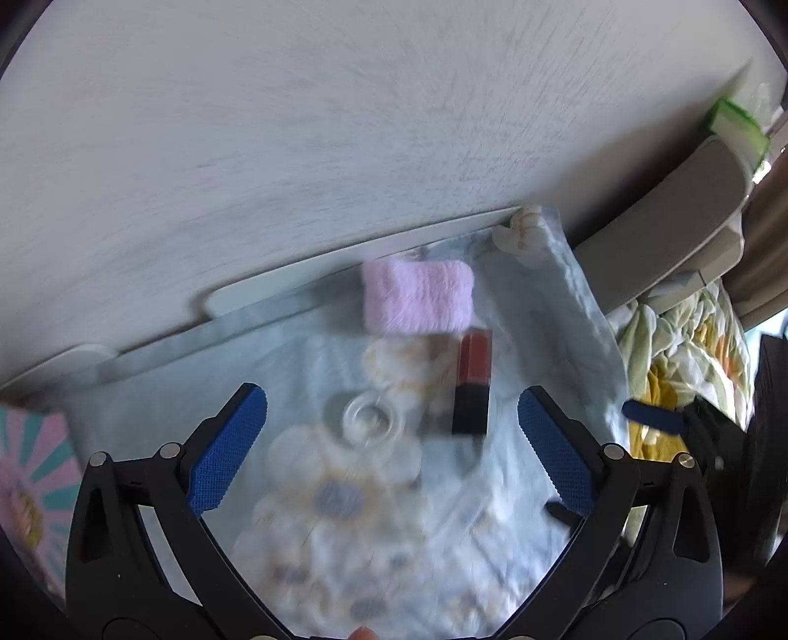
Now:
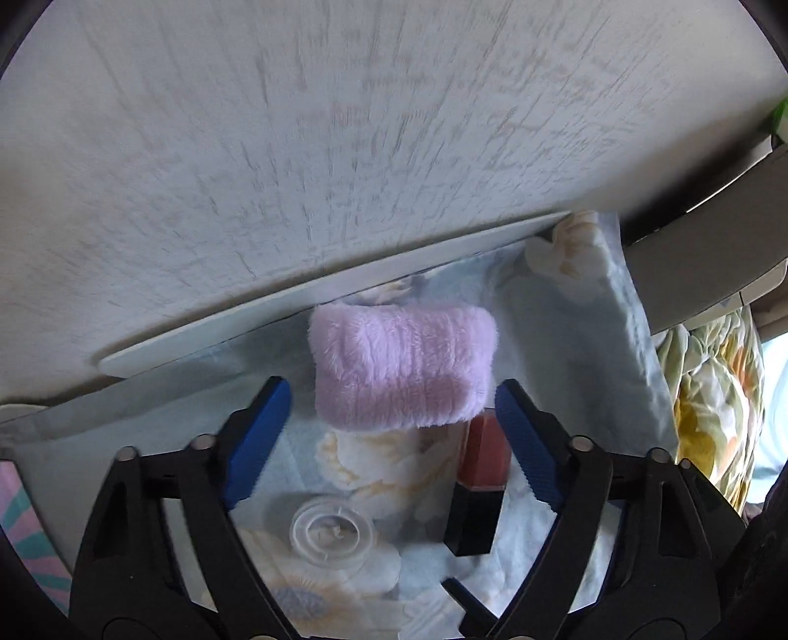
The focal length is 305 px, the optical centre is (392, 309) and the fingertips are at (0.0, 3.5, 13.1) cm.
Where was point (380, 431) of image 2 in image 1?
[405, 340]
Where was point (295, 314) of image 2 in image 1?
[350, 268]
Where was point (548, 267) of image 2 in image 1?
[509, 245]
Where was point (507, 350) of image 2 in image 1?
[484, 299]
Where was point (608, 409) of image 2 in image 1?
[565, 345]
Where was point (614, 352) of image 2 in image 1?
[559, 296]
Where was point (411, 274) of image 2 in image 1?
[419, 245]
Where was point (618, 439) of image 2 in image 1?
[574, 365]
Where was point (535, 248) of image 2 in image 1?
[499, 232]
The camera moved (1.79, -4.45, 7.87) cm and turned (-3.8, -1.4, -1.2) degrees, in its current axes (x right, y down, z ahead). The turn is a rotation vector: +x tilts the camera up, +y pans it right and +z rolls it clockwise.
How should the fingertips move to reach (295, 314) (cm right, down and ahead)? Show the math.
Match in image 1: (350, 268)
Lens distortion: small
Without the rotation = (350, 268) rotated by (3.8, 1.4, 1.2) degrees = (358, 247)
Disparity in y = 247 - 314 = -67 px
Pixels from centre = 247 - 309 = -62 px
Depth = (focal length * move down - pixels from centre * move ahead) / disparity = (305 * (-4.45) - (-62) * 7.87) / (-67) = (-1357.25 - (-487.94)) / (-67) = -869.31 / (-67) = 13.0 cm
Right of the camera: about -4.3 cm
Down from the camera: about 0.2 cm
Offset = (right, down, depth) - fingertips = (-4.3, 0.2, 13.0) - (0.0, 3.5, 13.1) = (-4.3, -3.3, -0.1) cm
If I closed now, would that point be between the fingertips? no
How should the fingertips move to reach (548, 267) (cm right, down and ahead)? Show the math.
Match in image 1: (509, 245)
Lens distortion: large, but it has little effect on this depth
Without the rotation = (509, 245) rotated by (3.8, 1.4, 1.2) degrees = (521, 225)
Disparity in y = 225 - 267 = -42 px
Pixels from centre = 225 - 309 = -84 px
Depth = (focal length * move down - pixels from centre * move ahead) / disparity = (305 * (-4.45) - (-84) * 7.87) / (-42) = (-1357.25 - (-661.08)) / (-42) = -696.17 / (-42) = 16.6 cm
Right of the camera: about 9.4 cm
Down from the camera: about -2.6 cm
Offset = (right, down, depth) - fingertips = (9.4, -2.6, 16.6) - (0.0, 3.5, 13.1) = (9.4, -6.1, 3.5) cm
If I closed now, would that point be between the fingertips? no
